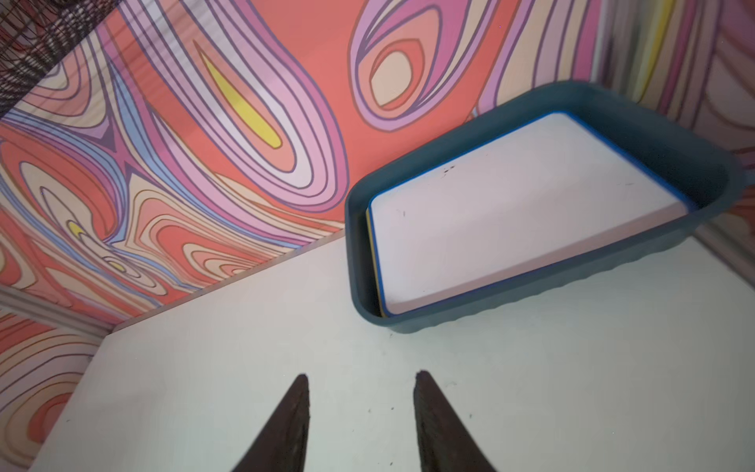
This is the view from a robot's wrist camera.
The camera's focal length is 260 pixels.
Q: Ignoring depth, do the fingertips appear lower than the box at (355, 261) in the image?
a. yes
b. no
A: a
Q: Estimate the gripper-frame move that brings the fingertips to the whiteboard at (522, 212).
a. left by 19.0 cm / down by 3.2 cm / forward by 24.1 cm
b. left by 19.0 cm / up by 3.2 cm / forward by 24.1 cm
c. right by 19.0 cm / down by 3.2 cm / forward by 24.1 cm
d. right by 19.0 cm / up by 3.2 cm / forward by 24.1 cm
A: c
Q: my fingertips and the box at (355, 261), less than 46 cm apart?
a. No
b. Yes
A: b
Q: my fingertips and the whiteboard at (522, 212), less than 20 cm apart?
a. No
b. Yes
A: a
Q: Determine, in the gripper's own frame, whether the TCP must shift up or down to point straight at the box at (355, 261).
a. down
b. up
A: a
